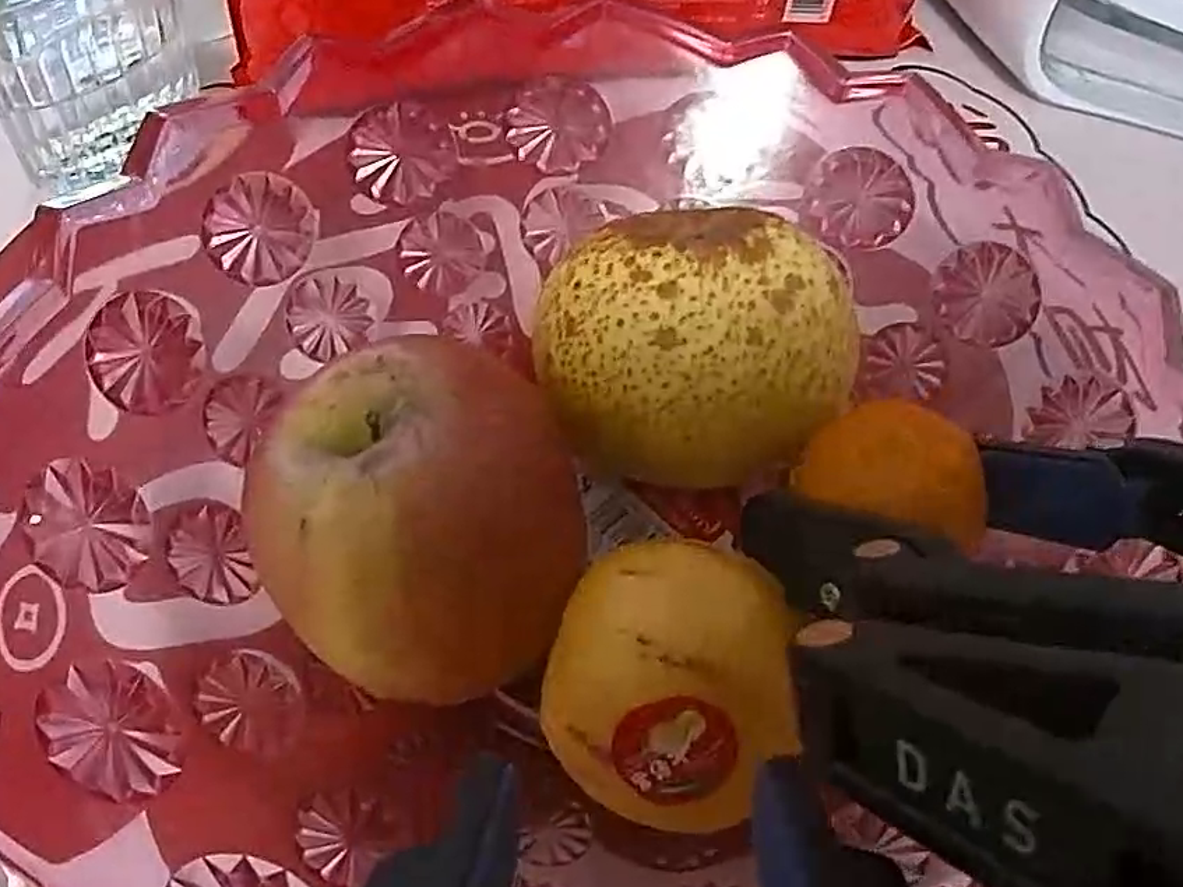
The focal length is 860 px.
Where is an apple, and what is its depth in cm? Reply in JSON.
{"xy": [415, 499], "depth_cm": 13.6}
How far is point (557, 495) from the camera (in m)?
0.154
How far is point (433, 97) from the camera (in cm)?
19.8
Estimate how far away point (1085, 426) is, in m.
0.184
